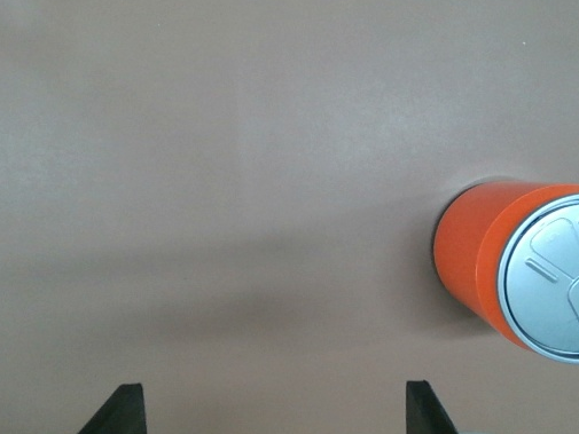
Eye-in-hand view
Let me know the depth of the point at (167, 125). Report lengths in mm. 613 mm from the camera.
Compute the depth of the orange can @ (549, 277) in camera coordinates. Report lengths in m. I'd estimate 0.409 m.
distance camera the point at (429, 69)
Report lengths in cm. I'd say 58.3 cm.
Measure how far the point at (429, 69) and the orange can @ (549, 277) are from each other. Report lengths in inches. 12.3 in or so.
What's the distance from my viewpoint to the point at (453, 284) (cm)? Its depth is about 54.1 cm.
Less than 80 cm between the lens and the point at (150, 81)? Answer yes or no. Yes.
